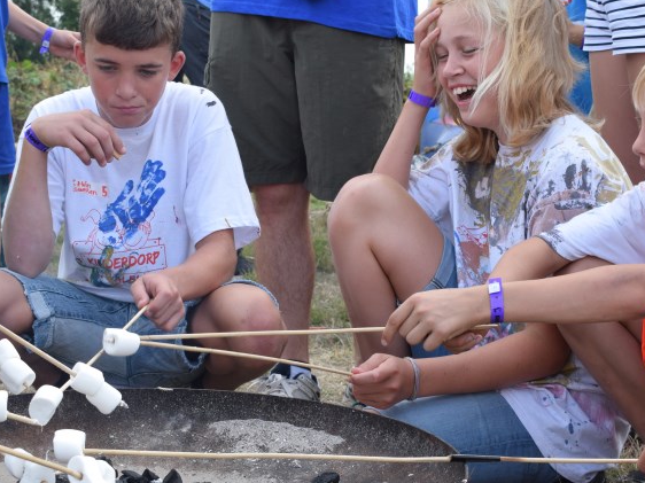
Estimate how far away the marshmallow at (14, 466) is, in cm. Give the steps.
Endpoints: (22, 448), (12, 476)
True size ≈ 5.6 cm
Size in pixels = √((22 − 12)² + (476 − 448)²) = 30 px
Focal length ≈ 1070 px
Depth = focal length × true size / size in pixels = 1070 × 5.6 / 30 = 199.7 cm
